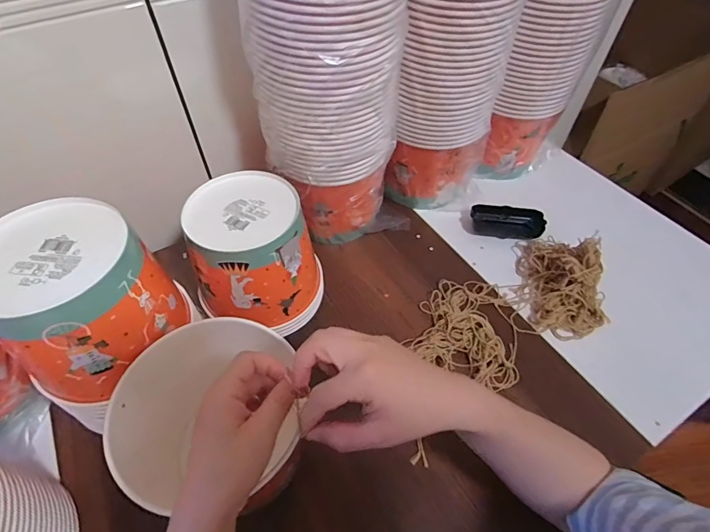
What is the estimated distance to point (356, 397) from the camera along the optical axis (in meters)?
0.271

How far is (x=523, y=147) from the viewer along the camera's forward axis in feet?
2.205

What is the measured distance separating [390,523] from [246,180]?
16.25 inches

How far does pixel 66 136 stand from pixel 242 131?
22.4 cm

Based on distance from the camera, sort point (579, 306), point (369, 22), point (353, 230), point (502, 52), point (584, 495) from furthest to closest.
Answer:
point (353, 230), point (579, 306), point (502, 52), point (369, 22), point (584, 495)

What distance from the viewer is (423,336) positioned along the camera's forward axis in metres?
0.525

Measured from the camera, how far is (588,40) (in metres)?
0.541

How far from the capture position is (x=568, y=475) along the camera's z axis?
338mm

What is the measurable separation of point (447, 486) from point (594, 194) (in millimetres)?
633

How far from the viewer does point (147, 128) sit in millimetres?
584

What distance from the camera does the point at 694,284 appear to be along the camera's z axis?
721 mm

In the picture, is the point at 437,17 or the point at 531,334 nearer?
the point at 437,17

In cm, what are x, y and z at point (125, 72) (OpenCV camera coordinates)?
(-31.0, -26.1, 54.9)

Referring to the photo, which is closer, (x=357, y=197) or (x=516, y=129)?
(x=357, y=197)

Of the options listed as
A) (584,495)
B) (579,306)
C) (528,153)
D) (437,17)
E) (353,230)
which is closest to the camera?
(584,495)

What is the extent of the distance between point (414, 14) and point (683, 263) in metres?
0.639

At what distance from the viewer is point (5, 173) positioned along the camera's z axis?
0.487 meters

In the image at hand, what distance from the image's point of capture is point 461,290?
0.572 metres

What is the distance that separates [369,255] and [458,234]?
0.153 m

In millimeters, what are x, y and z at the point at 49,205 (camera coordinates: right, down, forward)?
(-282, -56, 377)

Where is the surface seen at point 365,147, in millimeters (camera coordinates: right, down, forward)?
(13, -144, 492)

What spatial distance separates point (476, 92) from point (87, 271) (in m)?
0.473

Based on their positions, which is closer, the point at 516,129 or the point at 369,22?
the point at 369,22
